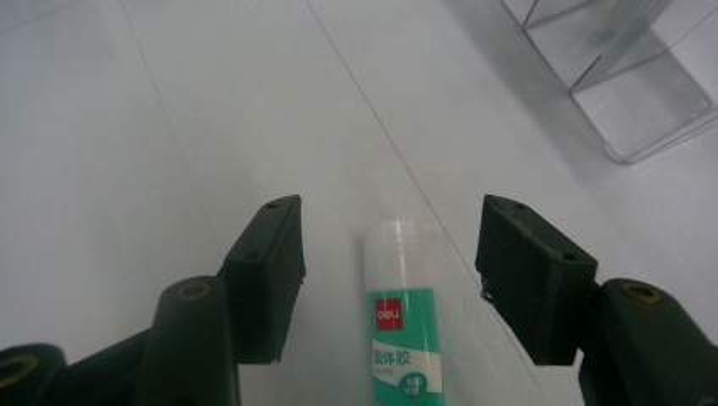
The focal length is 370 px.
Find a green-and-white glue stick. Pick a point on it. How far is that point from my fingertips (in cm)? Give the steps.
Where the fingertips would meet: at (387, 223), depth: about 11.2 cm
Green-and-white glue stick: at (405, 356), depth: about 12.4 cm
Ahead = object depth - fingertip depth = 12.4 - 11.2 = 1.2 cm
Right of the fingertips: about 0.7 cm
Down from the fingertips: about 4.5 cm
Straight-line distance = sqrt(ahead^2 + right^2 + down^2) = sqrt(1.2^2 + 0.7^2 + 4.5^2) = 4.7 cm
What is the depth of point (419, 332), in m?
0.126
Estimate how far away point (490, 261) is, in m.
0.091
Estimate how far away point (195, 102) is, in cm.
18.5
